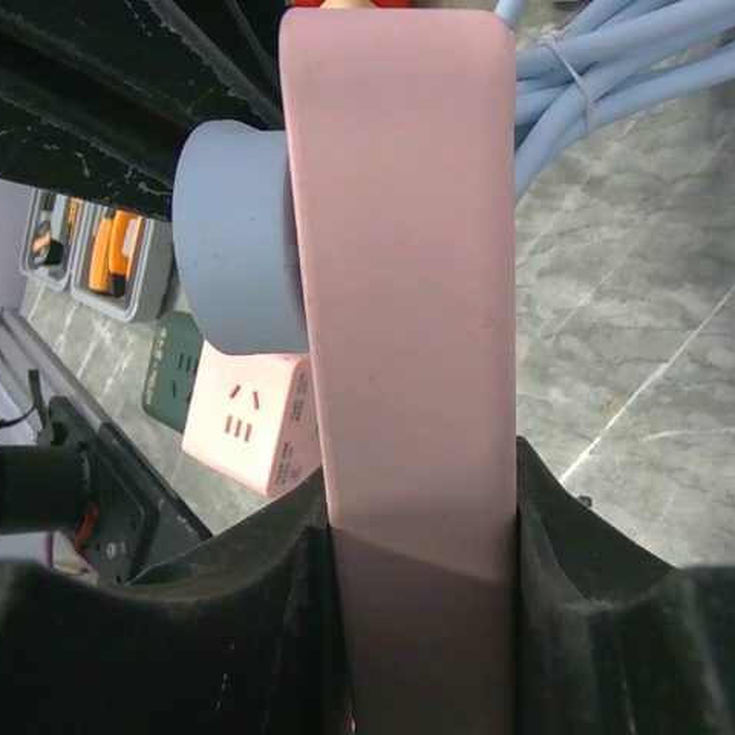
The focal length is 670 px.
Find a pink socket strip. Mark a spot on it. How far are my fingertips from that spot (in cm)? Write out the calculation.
Where the fingertips would meet: at (441, 448), depth ≈ 14.9 cm
Pink socket strip: at (398, 75), depth ≈ 7.7 cm
Ahead = object depth − fingertip depth = 7.7 − 14.9 = -7.2 cm
Right of the fingertips ≈ -0.2 cm
Down from the fingertips ≈ -5.2 cm
Distance = √(ahead² + right² + down²) = √((-7.2)² + (-0.2)² + (-5.2)²) = 8.9 cm
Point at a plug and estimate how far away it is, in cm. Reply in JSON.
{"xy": [250, 427], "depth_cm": 27.7}
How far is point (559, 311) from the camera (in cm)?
25.8
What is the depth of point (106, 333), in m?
0.521
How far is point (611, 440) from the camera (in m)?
0.239
